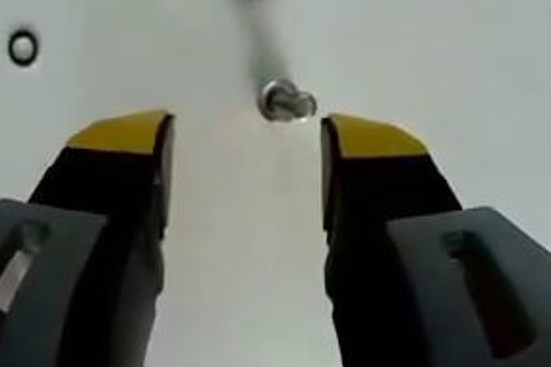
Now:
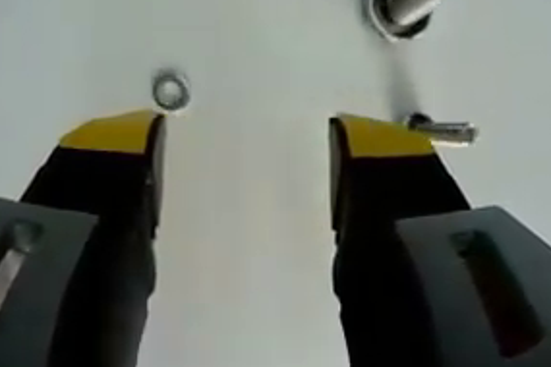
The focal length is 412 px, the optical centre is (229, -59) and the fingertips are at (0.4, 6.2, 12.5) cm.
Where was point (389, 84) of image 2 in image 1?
[251, 48]
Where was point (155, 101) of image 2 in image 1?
[11, 58]
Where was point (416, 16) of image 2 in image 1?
out of view
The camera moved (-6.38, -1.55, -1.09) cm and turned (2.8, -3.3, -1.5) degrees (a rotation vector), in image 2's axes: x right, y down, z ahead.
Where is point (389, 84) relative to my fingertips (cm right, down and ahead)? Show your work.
Match in image 1: (251, 48)
Lens distortion: too large to triangulate
Depth ≈ 19.5 cm
Right of the camera ≈ 8.4 cm
Down from the camera ≈ 7.5 cm
Offset = (right, down, depth) − fingertips = (8.4, 7.5, 19.5) − (0.4, 6.2, 12.5) = (8.0, 1.3, 7.0) cm
Between the fingers? no
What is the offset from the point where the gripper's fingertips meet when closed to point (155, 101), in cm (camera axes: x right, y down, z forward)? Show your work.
Match in image 1: (11, 58)
Lens distortion: too large to triangulate
Depth ≈ 19.5 cm
Right of the camera ≈ -3.8 cm
Down from the camera ≈ 8.1 cm
Offset = (right, down, depth) − fingertips = (-3.8, 8.1, 19.5) − (0.4, 6.2, 12.5) = (-4.2, 1.9, 7.0) cm
Between the fingers? no
